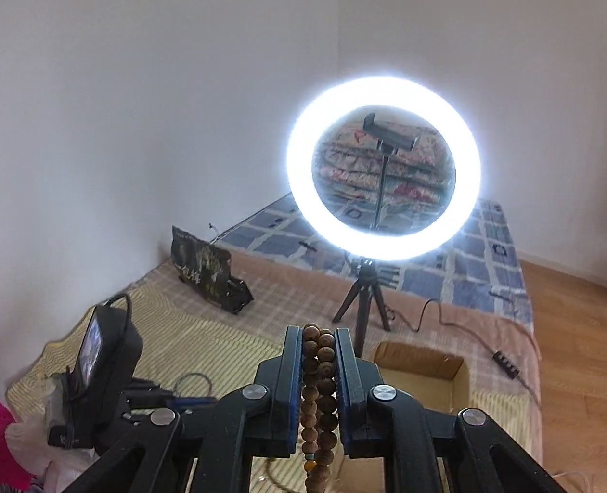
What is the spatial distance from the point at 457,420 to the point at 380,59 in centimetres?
173.5

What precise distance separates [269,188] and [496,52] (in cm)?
138.8

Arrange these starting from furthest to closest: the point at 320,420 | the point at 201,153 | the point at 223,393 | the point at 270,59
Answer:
the point at 270,59
the point at 201,153
the point at 223,393
the point at 320,420

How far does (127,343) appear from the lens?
0.542 ft

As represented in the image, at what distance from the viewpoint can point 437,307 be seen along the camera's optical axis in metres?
0.633

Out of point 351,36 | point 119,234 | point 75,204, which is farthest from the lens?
point 351,36

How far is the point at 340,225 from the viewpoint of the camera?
0.431m

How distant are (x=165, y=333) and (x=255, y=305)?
0.212m

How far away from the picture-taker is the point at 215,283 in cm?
61.7

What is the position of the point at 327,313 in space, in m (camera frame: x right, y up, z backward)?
(0.051, -0.144, -0.631)

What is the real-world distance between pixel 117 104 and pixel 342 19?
141.6 cm

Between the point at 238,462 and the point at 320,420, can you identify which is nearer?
the point at 238,462

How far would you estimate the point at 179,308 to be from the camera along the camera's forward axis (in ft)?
2.065

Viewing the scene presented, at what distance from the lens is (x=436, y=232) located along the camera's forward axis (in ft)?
1.256

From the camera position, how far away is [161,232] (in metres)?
0.776

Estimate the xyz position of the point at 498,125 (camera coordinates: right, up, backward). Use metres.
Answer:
(1.027, 0.657, -1.233)

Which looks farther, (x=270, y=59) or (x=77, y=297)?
(x=270, y=59)

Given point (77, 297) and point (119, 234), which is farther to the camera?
point (119, 234)

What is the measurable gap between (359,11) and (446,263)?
1457mm

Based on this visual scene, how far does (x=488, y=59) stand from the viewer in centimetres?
109.5

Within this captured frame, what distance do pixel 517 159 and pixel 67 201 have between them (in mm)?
1870

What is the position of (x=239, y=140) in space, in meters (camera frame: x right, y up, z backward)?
(-0.223, 0.370, -0.976)

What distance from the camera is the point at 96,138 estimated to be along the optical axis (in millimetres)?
514
